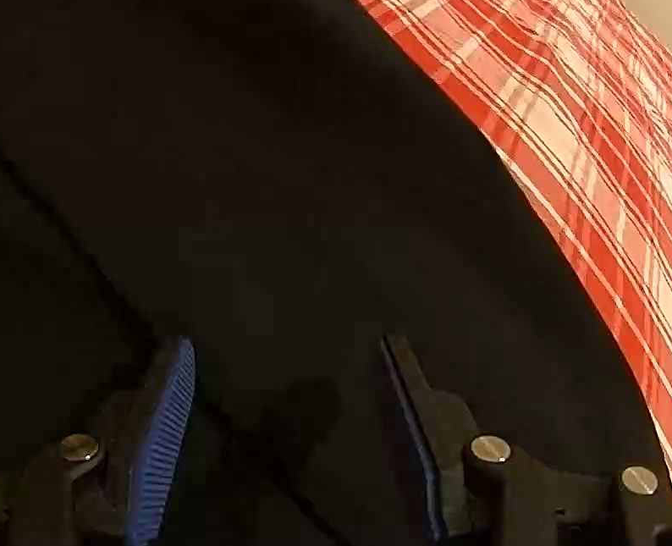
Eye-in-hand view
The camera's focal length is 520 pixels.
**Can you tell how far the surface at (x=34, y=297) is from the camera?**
107 mm

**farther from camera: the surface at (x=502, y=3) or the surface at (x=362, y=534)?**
the surface at (x=502, y=3)

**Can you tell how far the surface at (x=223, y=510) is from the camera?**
112 mm

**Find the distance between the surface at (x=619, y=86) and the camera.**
487 mm

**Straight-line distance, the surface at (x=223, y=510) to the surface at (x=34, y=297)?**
67 mm

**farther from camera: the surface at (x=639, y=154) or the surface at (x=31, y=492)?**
the surface at (x=639, y=154)

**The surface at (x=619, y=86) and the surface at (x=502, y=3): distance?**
190 mm

